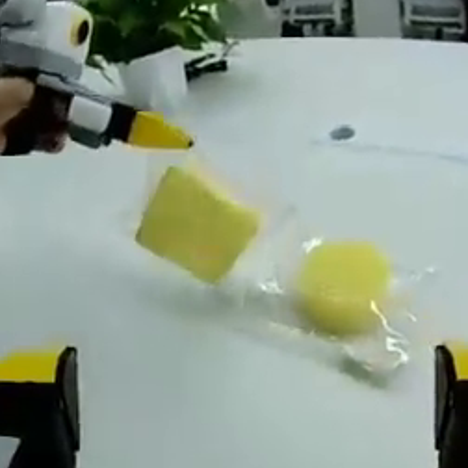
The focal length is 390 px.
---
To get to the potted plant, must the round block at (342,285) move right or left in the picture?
left

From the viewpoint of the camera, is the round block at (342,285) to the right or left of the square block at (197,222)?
right

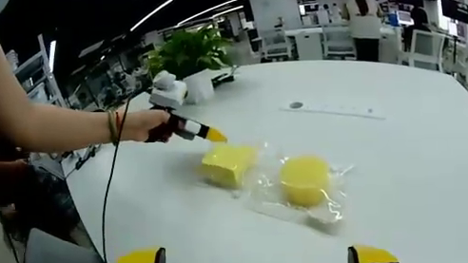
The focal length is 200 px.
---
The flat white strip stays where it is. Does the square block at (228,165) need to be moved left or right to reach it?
right

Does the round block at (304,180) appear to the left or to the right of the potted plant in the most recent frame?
right

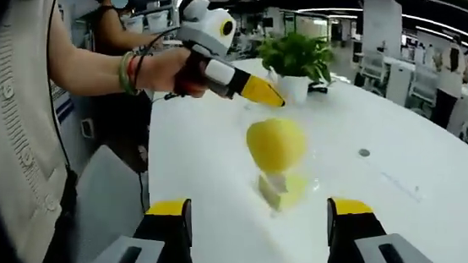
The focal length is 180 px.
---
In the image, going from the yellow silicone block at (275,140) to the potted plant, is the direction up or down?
up

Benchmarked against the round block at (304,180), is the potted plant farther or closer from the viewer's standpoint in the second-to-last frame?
farther

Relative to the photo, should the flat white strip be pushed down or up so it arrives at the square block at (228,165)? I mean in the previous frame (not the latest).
down

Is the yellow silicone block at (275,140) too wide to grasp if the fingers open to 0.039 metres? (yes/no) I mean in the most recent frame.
yes

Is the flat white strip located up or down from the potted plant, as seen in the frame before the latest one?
down

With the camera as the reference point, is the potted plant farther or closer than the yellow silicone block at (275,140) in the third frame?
farther

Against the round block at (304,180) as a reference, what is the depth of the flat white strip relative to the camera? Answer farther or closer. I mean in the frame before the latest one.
farther

